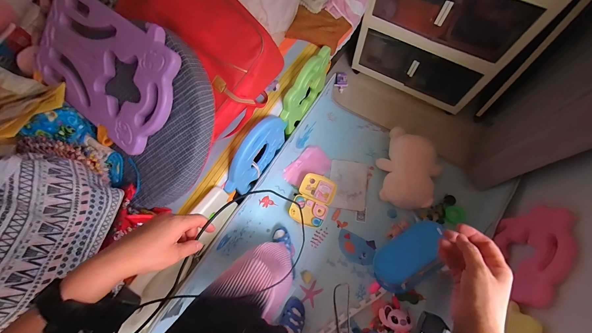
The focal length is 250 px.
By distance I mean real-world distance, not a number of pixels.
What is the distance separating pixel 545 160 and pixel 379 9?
0.989 m

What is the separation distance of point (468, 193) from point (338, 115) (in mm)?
859

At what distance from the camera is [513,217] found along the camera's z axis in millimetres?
1020

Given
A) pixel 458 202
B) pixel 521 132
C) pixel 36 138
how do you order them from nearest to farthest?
1. pixel 36 138
2. pixel 521 132
3. pixel 458 202

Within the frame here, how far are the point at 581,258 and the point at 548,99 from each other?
648 mm

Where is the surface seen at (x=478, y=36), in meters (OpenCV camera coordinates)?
(0.820, -0.586, 1.126)

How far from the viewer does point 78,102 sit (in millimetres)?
838

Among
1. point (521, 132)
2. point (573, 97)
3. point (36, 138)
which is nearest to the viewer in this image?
point (36, 138)

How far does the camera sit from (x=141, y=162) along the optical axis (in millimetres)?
807

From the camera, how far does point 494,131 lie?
51.49 inches

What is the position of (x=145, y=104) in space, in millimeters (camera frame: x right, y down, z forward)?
(-447, -184, 746)

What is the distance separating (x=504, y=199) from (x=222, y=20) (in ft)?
4.573

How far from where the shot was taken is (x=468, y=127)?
1487mm

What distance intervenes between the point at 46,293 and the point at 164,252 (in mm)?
120

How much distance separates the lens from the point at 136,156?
2.668ft

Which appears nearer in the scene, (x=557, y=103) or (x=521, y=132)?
(x=557, y=103)

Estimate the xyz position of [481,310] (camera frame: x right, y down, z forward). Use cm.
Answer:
(22.4, 17.4, 30.3)

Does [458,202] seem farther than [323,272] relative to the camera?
Yes

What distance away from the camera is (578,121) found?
0.859 meters

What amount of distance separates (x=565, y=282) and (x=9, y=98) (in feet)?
5.896

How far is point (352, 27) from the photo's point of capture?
4.046ft

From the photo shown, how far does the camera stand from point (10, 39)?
97.6 centimetres
